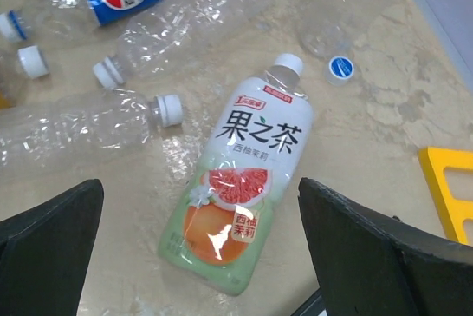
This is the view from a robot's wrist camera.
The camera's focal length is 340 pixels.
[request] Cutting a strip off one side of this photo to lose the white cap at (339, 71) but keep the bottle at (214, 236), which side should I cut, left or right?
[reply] right
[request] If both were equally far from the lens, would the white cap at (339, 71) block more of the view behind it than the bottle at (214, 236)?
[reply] no
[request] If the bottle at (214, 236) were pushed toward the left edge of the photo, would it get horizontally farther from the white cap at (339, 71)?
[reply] yes
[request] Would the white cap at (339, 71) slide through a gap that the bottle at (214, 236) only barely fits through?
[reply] yes
